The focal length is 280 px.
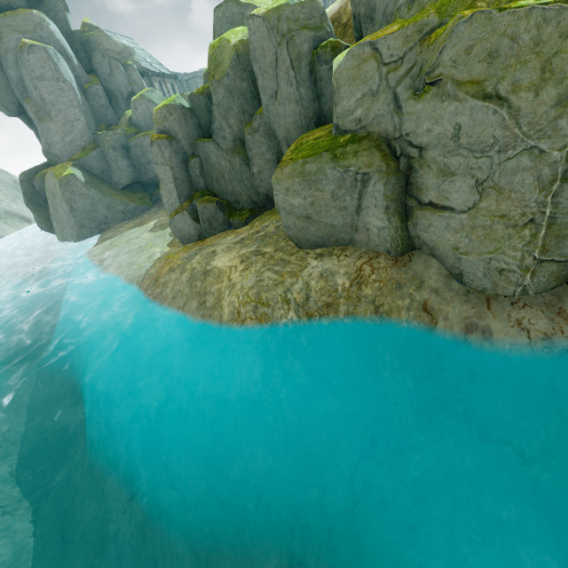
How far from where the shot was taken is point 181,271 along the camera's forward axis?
10.9 meters

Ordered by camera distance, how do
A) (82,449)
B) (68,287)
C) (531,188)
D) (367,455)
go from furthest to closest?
1. (68,287)
2. (82,449)
3. (367,455)
4. (531,188)

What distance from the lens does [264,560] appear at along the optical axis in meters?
7.18

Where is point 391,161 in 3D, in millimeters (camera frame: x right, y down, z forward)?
(2501, -2830, 6586)

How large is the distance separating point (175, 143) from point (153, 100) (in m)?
16.8

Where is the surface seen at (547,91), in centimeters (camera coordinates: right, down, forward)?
(369, -270, 399)

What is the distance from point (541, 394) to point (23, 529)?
1716cm

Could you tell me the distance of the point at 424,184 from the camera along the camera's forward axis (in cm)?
626

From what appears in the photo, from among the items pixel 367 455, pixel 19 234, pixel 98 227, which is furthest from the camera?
pixel 19 234

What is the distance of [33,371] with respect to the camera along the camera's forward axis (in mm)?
17422

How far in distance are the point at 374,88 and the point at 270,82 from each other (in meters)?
4.31

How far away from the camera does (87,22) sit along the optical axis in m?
27.5

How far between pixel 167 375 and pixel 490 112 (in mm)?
10198

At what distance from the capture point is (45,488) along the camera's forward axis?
12641 millimetres

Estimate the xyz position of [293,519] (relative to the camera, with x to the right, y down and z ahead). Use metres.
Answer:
(0.23, 5.74, 6.92)

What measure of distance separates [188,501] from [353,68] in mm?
11621

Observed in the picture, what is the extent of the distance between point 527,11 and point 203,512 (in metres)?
11.9

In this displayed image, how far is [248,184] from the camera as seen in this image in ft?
39.4

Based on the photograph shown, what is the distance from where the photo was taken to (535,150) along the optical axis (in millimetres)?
4238

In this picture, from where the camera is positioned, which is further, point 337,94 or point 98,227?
point 98,227

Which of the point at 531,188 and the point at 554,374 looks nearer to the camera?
the point at 531,188

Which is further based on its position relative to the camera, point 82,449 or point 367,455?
point 82,449

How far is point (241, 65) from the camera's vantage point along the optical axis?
10.0 m
